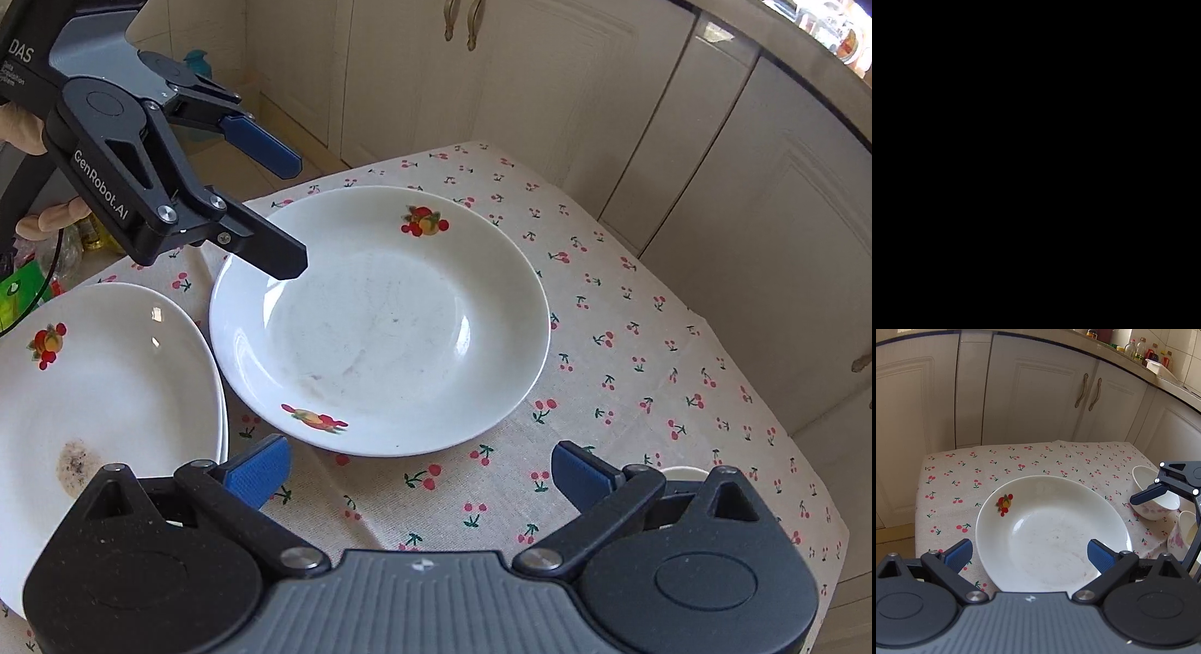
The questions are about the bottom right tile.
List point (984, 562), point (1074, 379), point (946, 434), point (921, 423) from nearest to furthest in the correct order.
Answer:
point (984, 562), point (921, 423), point (946, 434), point (1074, 379)

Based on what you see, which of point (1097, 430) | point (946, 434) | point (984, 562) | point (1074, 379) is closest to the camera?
point (984, 562)

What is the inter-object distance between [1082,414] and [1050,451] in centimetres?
41.1

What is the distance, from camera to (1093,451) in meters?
0.417

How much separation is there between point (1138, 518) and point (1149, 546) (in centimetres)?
5.9

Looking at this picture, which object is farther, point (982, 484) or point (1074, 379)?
point (1074, 379)

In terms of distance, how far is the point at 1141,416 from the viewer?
0.801 metres

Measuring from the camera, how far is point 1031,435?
25.72 inches

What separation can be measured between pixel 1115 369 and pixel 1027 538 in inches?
28.29

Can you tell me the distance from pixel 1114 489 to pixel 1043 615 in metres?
0.320

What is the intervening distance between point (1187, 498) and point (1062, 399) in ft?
1.806

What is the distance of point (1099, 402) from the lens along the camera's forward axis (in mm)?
670

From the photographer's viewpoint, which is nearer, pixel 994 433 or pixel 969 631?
pixel 969 631

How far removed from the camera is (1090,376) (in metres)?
0.570

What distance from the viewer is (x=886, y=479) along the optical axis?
0.473m

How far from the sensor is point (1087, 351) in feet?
1.464

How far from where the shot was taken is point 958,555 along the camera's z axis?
11.4 cm

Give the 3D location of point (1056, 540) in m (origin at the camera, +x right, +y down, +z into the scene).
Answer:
(0.022, 0.061, 0.224)

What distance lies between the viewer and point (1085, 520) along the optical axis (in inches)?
10.02

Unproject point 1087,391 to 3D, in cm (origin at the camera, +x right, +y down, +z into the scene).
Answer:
(18.6, -37.4, 61.2)

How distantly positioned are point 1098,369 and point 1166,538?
604 mm

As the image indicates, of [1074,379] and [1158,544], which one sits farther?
[1074,379]

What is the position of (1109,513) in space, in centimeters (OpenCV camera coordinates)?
(9.6, 2.9, 23.8)
